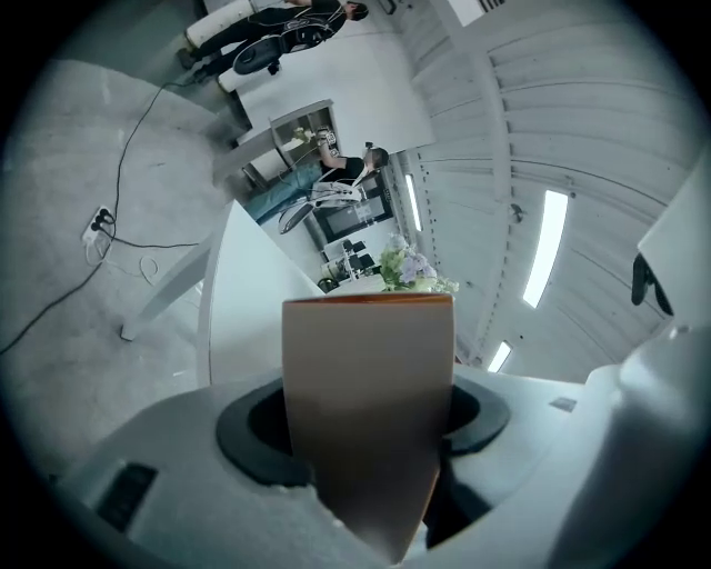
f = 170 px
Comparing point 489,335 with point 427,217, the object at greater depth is point 427,217.
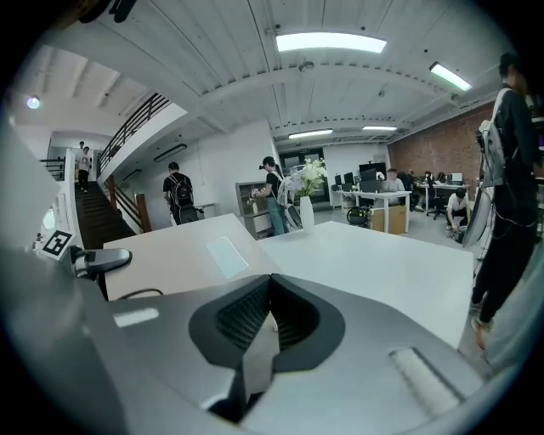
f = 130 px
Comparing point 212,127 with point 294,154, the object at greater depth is point 294,154.
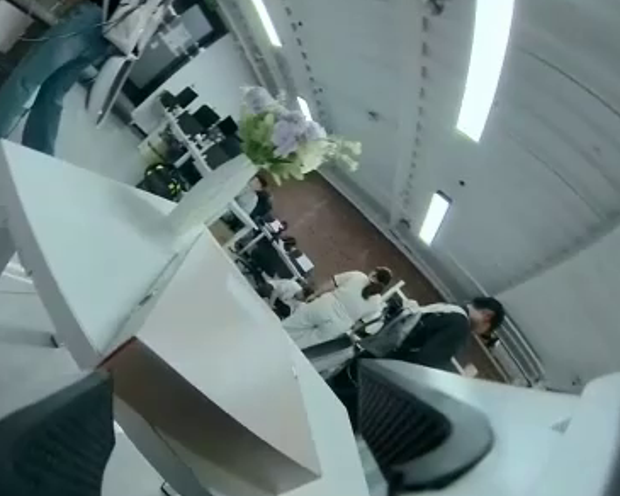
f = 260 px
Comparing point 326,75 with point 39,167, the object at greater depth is point 326,75.
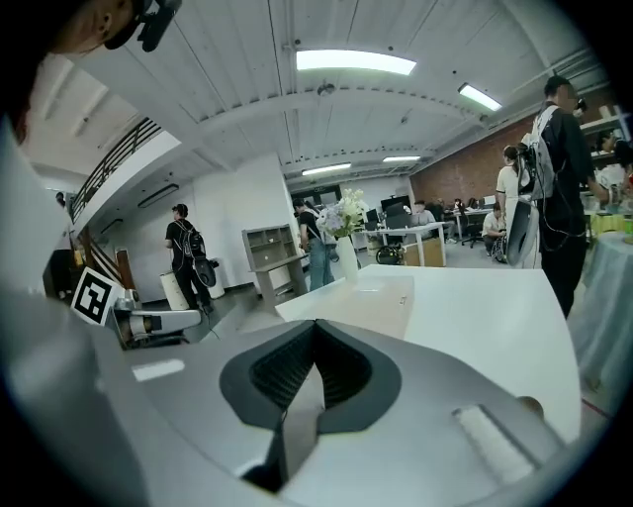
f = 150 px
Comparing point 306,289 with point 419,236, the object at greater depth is point 306,289.
